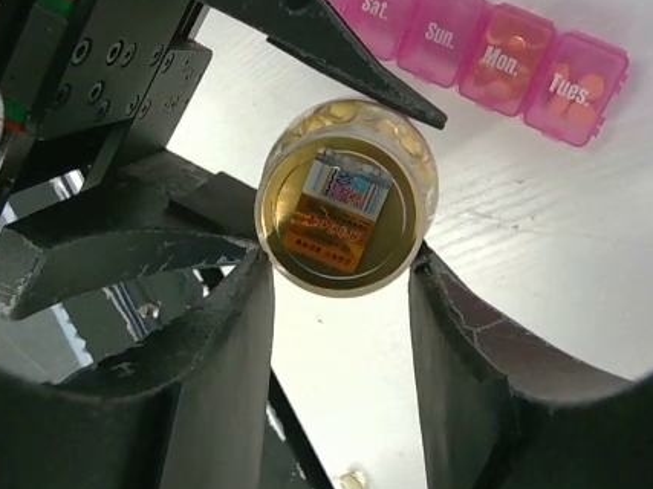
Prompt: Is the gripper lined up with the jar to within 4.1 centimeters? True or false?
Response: true

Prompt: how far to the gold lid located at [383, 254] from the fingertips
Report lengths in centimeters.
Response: 1.6

